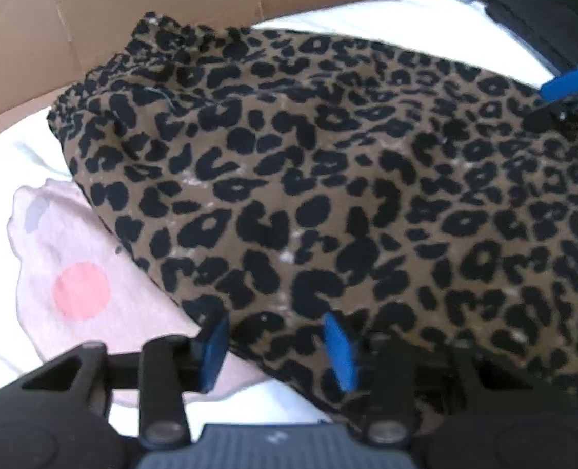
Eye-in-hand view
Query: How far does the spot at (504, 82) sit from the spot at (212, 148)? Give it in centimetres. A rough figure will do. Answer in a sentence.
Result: The actual distance between the spot at (212, 148) and the spot at (504, 82) is close to 23 centimeters.
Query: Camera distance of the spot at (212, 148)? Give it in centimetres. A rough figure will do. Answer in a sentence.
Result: The distance between the camera and the spot at (212, 148) comes out to 21 centimeters.
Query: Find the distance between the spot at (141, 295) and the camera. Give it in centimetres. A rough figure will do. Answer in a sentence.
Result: The range from the camera to the spot at (141, 295) is 18 centimeters.
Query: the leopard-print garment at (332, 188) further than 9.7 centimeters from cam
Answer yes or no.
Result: Yes
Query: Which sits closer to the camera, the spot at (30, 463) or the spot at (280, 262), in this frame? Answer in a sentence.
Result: Of the spot at (30, 463) and the spot at (280, 262), the lower depth value goes to the spot at (30, 463).
